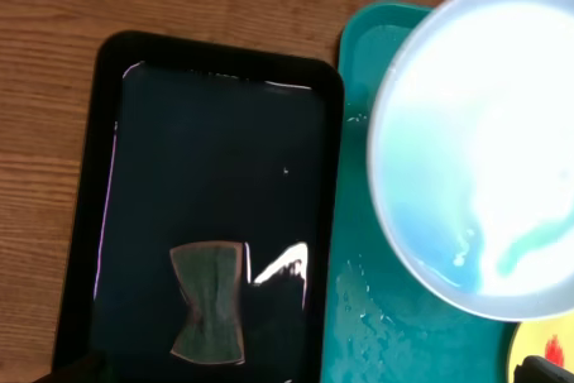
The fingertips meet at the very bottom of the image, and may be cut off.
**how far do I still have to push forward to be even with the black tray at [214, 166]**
0.256 m ahead.

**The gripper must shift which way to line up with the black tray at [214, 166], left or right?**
Left, as far as I can tell.

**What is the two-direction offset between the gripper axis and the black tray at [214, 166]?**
It's 0.084 m to the left and 0.031 m down.

